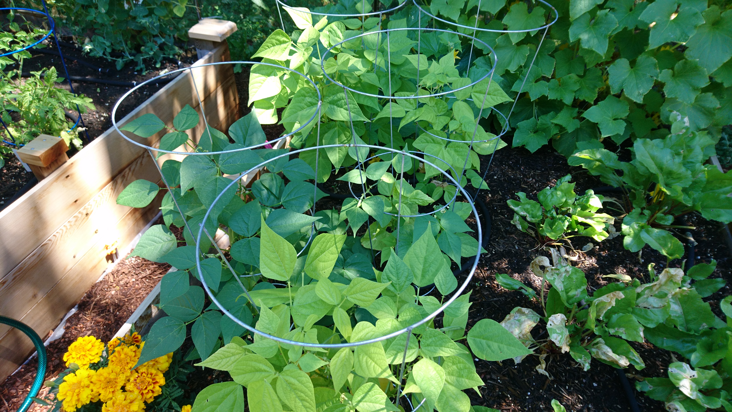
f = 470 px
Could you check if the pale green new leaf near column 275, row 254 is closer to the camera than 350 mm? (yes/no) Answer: No
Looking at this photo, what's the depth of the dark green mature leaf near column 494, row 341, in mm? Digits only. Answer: 574
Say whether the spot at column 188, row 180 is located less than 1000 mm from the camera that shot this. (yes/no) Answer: Yes
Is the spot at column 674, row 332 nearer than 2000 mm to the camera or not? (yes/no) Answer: Yes
